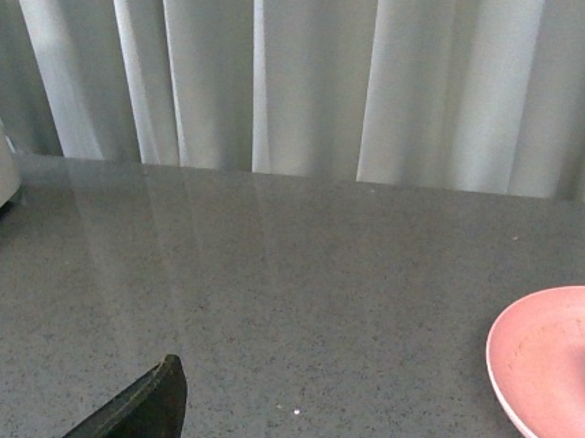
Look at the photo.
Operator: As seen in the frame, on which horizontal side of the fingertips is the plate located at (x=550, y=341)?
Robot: Right
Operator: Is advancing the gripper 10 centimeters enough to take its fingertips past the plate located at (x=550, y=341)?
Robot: No
